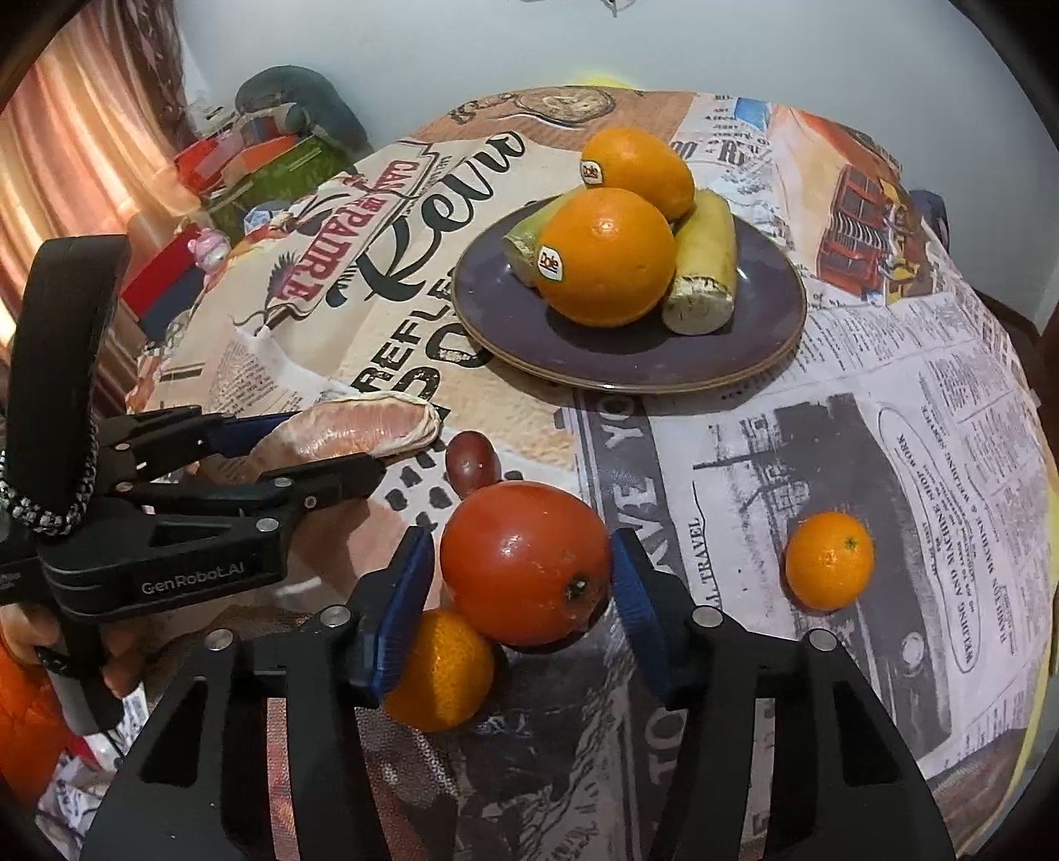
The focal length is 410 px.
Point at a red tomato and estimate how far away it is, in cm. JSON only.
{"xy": [523, 551], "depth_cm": 9.9}
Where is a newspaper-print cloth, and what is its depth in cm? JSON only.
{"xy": [740, 452], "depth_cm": 14.7}
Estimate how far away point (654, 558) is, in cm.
12.7
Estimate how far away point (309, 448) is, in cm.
16.6
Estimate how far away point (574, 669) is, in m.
0.11
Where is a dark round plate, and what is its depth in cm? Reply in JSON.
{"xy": [641, 357], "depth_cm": 17.5}
